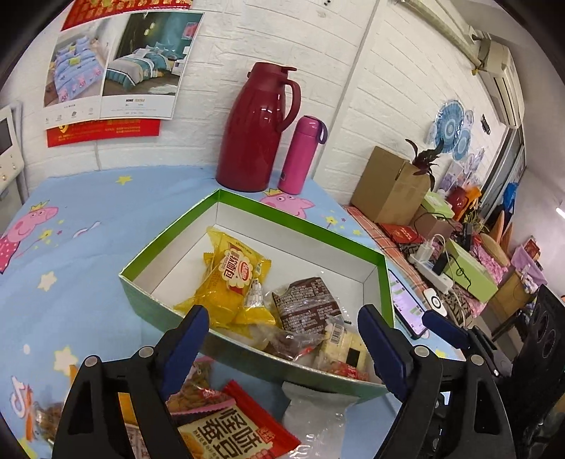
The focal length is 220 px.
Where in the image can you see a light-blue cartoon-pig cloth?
(70, 247)

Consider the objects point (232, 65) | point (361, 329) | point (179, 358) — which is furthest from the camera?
point (232, 65)

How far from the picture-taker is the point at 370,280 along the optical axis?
0.327 meters

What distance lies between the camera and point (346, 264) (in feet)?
1.109

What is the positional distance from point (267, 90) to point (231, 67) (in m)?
0.140

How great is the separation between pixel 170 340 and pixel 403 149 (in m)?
0.961

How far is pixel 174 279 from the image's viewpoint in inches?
10.06

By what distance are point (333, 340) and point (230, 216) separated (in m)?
0.243

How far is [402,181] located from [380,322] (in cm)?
70.2

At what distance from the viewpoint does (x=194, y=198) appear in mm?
410

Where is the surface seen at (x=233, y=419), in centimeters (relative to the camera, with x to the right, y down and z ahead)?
(-3.9, 13.5, 12.9)

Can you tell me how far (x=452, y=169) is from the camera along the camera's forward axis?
939 millimetres

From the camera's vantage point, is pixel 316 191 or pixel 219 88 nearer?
pixel 219 88

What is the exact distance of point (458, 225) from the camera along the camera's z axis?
1.002m

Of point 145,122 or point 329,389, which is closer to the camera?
point 329,389

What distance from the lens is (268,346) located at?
7.74 inches

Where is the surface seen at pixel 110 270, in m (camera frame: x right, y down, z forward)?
(-0.236, 0.031, 0.227)

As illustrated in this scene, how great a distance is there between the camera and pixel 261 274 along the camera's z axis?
26.6 cm
